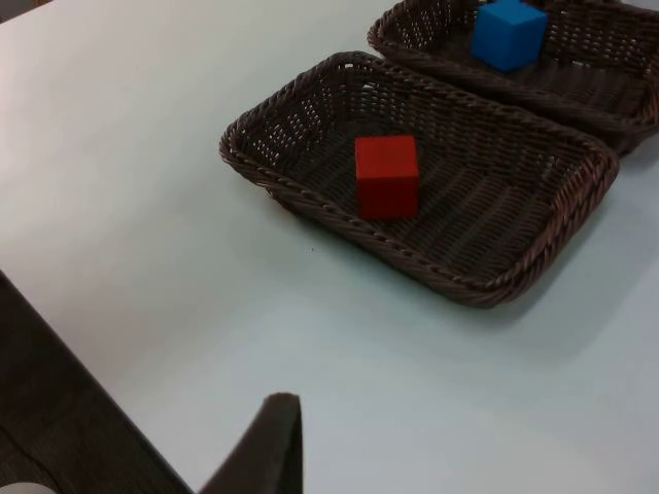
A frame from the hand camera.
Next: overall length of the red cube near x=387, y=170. 6.7 cm.
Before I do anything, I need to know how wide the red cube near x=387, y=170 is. 4.8 cm.
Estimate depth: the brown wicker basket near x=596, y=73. 63.9 cm.
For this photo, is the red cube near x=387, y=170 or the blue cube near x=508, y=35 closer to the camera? The red cube.
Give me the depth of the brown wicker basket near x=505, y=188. 54.2 cm.
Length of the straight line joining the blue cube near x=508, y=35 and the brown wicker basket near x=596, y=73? 10.2 cm.
